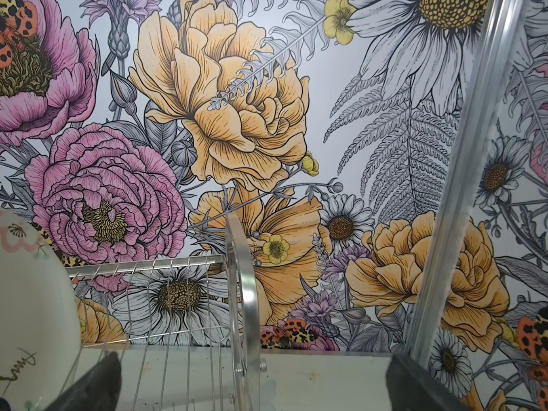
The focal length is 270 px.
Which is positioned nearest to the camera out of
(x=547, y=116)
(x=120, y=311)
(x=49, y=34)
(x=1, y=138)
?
(x=547, y=116)

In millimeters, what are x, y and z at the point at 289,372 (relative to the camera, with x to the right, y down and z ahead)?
(33, 348, 601)

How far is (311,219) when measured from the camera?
0.580 metres

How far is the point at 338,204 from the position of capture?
0.573 meters

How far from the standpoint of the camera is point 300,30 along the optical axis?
48.2 cm

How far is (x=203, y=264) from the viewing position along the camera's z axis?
0.585m

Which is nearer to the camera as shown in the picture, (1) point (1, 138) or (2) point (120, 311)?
(1) point (1, 138)

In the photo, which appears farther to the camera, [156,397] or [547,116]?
[156,397]

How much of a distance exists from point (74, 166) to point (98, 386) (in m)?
0.595

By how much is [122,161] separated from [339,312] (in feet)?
1.883

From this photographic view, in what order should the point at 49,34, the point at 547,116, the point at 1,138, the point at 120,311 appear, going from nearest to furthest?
1. the point at 547,116
2. the point at 49,34
3. the point at 1,138
4. the point at 120,311

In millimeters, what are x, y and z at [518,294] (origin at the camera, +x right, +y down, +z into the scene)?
(372, 128, 441)

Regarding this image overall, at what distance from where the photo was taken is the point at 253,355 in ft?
0.688

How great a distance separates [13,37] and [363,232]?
749 millimetres

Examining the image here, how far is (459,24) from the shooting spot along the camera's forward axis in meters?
0.487

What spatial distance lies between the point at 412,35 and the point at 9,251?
24.81 inches

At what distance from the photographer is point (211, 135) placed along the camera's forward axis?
0.526m

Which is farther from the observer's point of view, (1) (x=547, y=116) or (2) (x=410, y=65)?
(2) (x=410, y=65)

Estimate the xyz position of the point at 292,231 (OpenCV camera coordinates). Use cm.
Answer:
(3.7, 5.4, 58.6)

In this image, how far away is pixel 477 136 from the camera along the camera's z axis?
508 mm

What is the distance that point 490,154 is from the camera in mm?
502

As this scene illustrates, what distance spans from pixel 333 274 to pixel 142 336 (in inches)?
19.39

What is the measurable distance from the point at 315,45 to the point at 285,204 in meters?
0.277
